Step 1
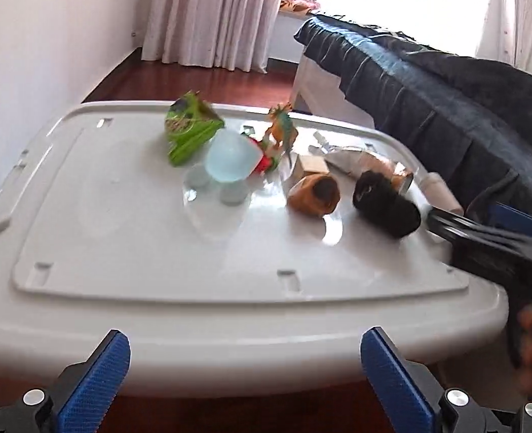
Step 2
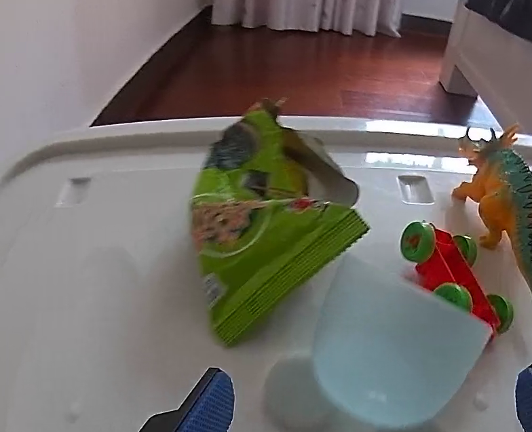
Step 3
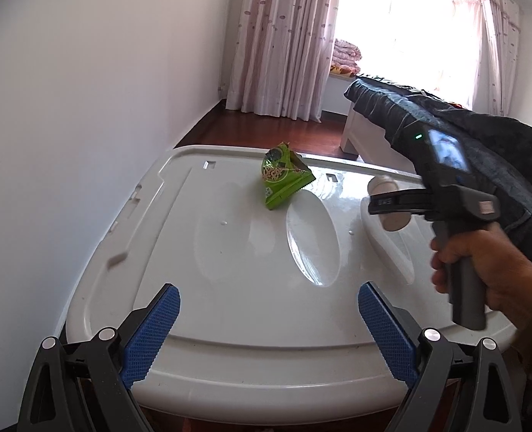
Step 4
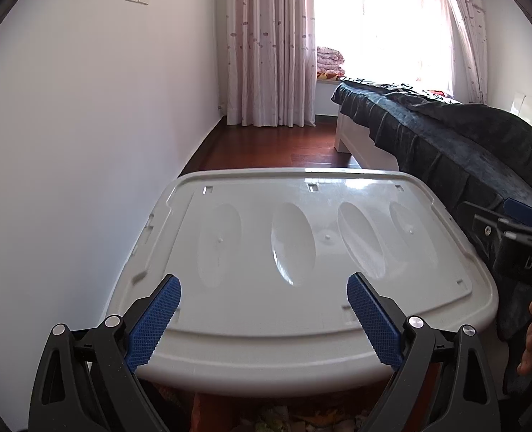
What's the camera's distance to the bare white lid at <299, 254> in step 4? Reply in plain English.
It's about 32.5 cm away.
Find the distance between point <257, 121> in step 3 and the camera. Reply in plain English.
174.6 cm from the camera.
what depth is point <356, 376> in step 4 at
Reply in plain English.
The depth is 17.7 cm.
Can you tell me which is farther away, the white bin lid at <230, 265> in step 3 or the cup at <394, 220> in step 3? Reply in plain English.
It would be the cup.
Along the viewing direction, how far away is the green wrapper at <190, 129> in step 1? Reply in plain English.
Roughly 37.7 cm from the viewpoint.
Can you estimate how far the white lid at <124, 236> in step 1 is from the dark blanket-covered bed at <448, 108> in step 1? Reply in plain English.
Approximately 57.9 cm.
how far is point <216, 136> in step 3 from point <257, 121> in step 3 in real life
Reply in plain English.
45.3 cm
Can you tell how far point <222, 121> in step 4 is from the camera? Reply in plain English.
Around 186.5 cm.
